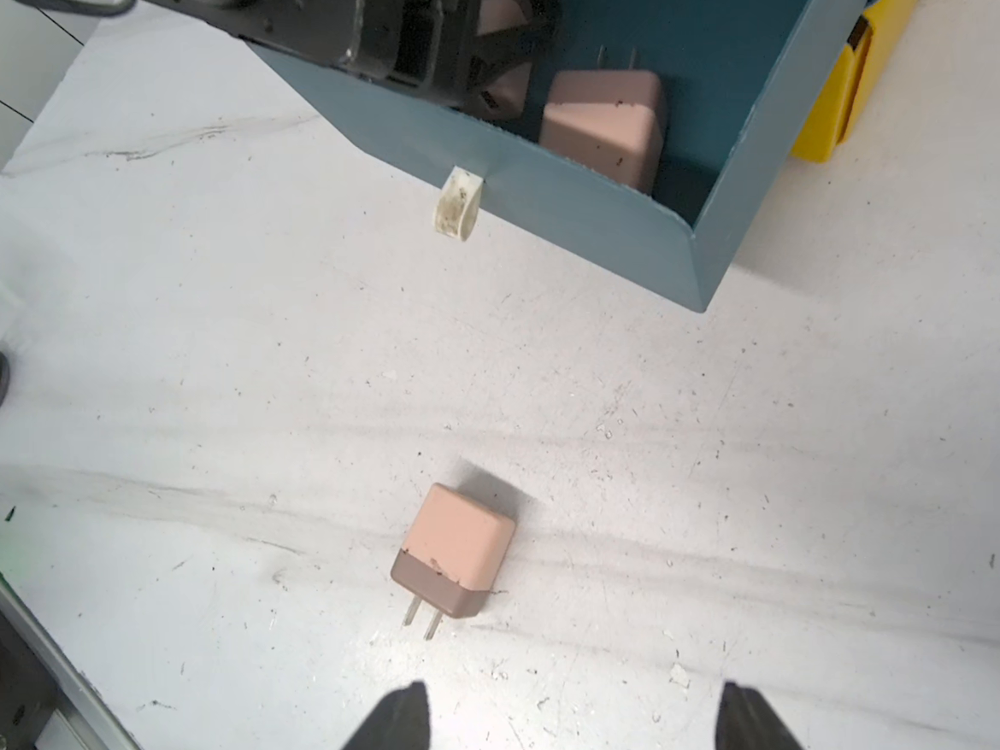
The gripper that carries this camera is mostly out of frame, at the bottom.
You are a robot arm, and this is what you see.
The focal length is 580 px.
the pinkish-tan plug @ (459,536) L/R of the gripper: left
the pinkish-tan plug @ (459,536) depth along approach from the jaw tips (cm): 14.1
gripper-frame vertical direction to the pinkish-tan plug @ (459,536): down
